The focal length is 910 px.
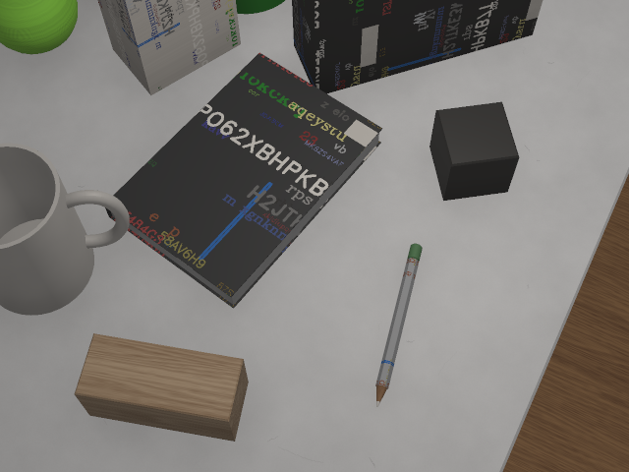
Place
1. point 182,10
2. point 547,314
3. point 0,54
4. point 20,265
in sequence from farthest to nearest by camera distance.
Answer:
1. point 0,54
2. point 182,10
3. point 547,314
4. point 20,265

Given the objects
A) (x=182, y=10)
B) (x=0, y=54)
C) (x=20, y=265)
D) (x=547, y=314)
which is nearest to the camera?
(x=20, y=265)

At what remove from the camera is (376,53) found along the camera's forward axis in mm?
752

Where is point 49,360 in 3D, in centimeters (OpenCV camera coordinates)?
(-19.3, 9.0, 66.5)

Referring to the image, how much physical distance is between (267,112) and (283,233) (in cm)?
11.3

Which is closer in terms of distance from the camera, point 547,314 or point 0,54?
point 547,314

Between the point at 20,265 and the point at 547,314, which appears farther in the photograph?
the point at 547,314

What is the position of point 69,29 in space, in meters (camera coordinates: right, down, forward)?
(-0.208, -0.176, 0.776)

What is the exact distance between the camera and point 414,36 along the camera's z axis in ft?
2.462

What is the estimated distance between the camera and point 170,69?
76.8 centimetres

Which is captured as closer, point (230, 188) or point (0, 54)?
point (230, 188)

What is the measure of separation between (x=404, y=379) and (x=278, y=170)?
0.190m

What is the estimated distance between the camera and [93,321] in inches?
26.74

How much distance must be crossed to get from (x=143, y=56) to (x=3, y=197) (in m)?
0.159

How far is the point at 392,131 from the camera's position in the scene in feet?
2.488

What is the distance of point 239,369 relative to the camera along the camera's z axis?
609mm

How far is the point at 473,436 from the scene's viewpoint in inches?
25.00

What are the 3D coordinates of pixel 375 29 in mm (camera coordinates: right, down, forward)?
(49, -164, 725)

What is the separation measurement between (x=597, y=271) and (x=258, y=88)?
40.61 inches

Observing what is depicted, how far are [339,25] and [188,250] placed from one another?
0.209m

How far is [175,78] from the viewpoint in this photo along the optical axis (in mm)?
781

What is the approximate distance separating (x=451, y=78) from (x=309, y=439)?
13.26 inches

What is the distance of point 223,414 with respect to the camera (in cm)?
59.5
